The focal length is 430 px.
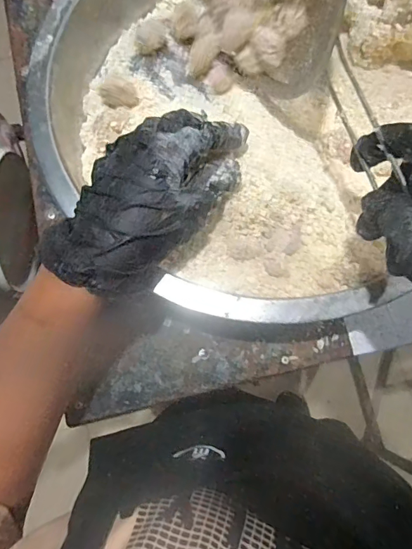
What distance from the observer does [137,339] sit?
37.6cm

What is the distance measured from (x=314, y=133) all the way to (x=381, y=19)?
11.7 centimetres

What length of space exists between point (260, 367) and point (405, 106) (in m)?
0.280

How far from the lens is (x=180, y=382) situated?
0.368 metres

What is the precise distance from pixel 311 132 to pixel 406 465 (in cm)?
83.6

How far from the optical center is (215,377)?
1.211 feet

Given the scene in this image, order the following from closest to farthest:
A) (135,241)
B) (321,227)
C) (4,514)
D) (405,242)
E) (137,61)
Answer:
(405,242) < (135,241) < (4,514) < (321,227) < (137,61)

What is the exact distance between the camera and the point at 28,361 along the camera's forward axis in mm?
269

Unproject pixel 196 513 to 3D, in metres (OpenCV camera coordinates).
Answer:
(-0.004, 0.116, 0.216)

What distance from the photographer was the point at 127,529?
21.1 cm

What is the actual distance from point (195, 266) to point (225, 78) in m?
0.214

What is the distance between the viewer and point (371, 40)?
381 millimetres

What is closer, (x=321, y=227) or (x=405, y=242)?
(x=405, y=242)

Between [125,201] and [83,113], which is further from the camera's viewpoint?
[83,113]

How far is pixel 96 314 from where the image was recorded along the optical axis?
268mm

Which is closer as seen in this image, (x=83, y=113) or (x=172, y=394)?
(x=172, y=394)

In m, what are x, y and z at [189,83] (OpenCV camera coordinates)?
(-0.016, -0.191, 0.422)

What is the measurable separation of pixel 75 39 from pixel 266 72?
0.168 meters

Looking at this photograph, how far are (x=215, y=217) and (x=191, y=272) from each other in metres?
0.045

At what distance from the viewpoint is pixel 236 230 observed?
0.318 meters

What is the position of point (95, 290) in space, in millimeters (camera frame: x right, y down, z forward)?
(-64, 9, 256)

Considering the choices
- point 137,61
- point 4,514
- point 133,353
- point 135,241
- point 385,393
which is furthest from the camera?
point 385,393

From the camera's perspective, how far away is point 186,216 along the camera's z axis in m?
0.274
